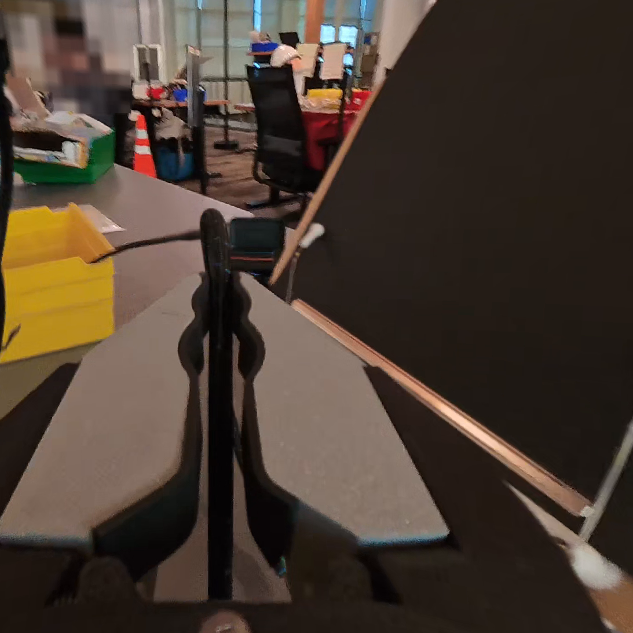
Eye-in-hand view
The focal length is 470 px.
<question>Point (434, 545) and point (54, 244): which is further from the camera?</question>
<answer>Point (54, 244)</answer>
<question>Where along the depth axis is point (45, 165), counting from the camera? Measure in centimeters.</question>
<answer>103.4 cm</answer>
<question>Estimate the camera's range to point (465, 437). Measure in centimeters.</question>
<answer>25.2 cm</answer>
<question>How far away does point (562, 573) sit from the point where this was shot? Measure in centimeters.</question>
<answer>6.8 cm</answer>
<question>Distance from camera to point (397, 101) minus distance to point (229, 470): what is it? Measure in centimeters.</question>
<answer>23.8 cm</answer>
